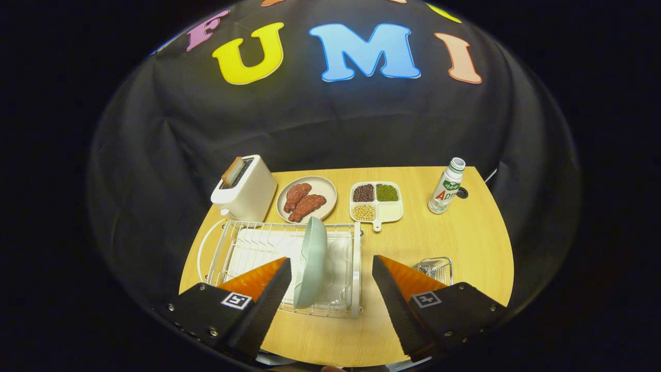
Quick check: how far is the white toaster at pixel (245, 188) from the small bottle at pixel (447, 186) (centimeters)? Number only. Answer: 53.5
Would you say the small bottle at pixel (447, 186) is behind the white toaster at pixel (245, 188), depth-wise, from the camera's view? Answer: no
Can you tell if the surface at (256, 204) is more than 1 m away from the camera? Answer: no
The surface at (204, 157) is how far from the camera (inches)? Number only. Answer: 26.3
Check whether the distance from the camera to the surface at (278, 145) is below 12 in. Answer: no
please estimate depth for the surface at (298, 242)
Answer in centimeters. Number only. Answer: 43.1
